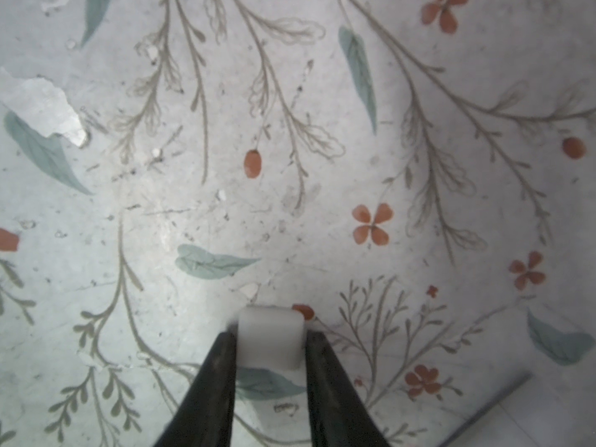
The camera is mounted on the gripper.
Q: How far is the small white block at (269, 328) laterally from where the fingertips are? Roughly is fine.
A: About 1 millimetre to the left.
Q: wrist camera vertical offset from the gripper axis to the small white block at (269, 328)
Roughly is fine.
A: Target offset 8 millimetres up.
